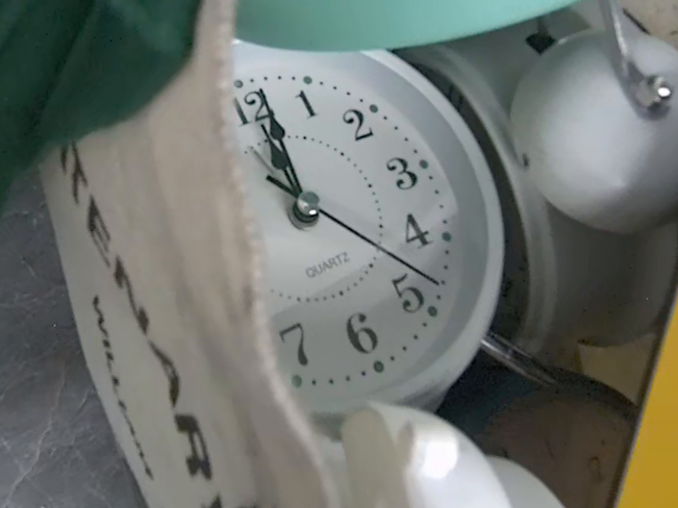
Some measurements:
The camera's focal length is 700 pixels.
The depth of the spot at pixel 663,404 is 16.4 cm.
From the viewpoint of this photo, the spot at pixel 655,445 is 16.3 cm away.
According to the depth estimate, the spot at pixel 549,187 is 20.8 cm from the camera.
